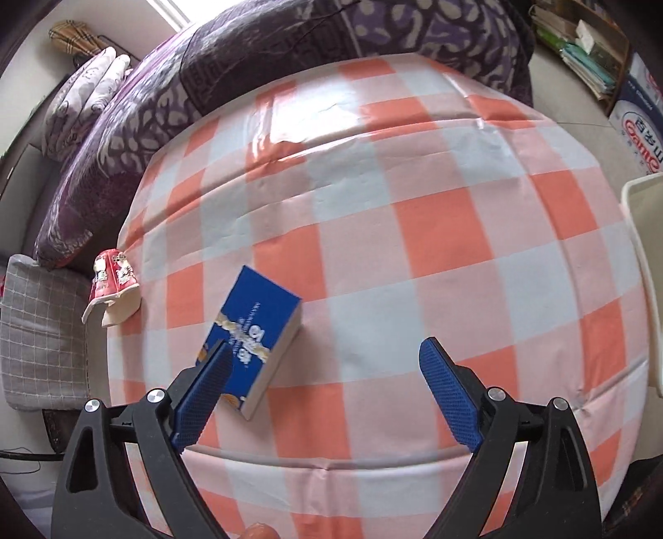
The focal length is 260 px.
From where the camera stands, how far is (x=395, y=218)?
0.167m

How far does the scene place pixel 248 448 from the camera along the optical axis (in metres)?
0.159

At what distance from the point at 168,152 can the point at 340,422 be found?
423 millimetres

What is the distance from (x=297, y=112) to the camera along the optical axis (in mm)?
223

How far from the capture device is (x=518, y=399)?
0.112m

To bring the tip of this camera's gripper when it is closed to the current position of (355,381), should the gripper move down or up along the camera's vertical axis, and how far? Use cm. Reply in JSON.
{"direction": "down", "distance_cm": 3.2}

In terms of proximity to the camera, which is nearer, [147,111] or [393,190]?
[393,190]

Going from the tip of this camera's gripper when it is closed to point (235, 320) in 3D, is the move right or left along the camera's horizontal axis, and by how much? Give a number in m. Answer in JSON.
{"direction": "left", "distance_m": 0.063}

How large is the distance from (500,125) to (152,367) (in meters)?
0.413

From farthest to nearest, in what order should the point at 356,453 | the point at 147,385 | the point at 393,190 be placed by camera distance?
the point at 147,385 > the point at 393,190 > the point at 356,453

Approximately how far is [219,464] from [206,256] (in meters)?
0.189

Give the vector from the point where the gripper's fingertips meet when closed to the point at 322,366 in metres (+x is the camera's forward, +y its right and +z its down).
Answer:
(0.029, -0.003, 0.025)

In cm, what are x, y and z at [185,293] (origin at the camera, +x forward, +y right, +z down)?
(21.4, -13.2, 1.8)

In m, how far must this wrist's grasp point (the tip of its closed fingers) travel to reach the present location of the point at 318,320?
0.038

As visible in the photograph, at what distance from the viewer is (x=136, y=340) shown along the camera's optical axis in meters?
0.229

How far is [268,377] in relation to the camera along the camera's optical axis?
164mm

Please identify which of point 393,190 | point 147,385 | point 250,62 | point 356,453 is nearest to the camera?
point 356,453

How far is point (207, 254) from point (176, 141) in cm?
25.3

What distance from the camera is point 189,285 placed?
214 millimetres

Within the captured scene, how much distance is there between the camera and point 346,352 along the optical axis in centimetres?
15.6

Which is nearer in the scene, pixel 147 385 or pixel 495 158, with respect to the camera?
pixel 495 158

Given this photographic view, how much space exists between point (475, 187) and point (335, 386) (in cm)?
16.8

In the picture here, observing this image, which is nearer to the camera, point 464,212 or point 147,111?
point 464,212

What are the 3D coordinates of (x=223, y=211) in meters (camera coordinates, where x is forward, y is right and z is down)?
(0.215, -0.094, -0.058)

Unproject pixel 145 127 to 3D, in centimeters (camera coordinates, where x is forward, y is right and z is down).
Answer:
(31.5, -32.6, -26.5)

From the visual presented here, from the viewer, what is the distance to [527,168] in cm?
14.1

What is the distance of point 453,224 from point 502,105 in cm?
16.4
